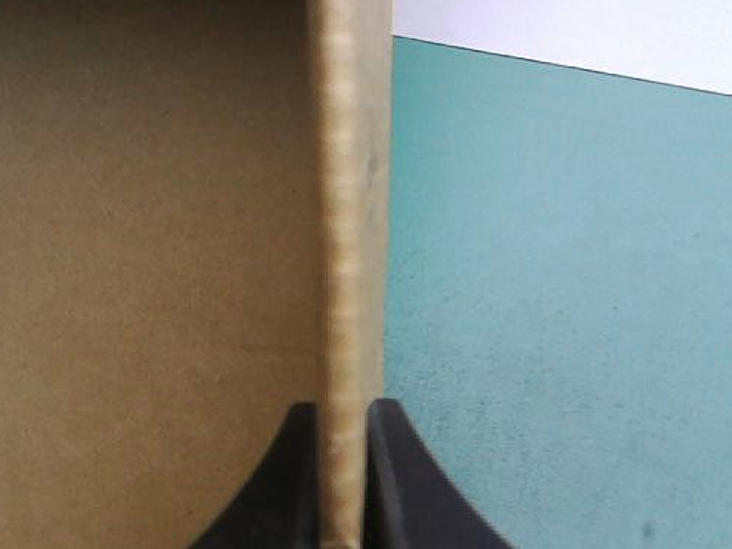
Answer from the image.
Question: Going by depth from the camera, is the box seen at (87, 282) the nearer one relative to the spot at pixel (588, 118)?
Answer: Yes.

Question: quick check: the spot at pixel (365, 434) or the spot at pixel (8, 362) closer to cam?
Answer: The spot at pixel (365, 434).

Question: the depth at the spot at pixel (235, 304)?
Answer: 187 millimeters.

Question: How far into the scene is the spot at pixel (64, 424), counting from the camera?
Answer: 193 millimeters.

Question: What depth would a depth sensor at the camera report for the spot at pixel (77, 37)?
Answer: 178 millimeters.

Question: Please determine how far apart the box seen at (87, 282) and the spot at pixel (235, 304) are.
Answer: 39 millimeters.

Question: What's the 3D distance the spot at pixel (588, 118) to the spot at pixel (211, 545)?
Answer: 579 millimeters.

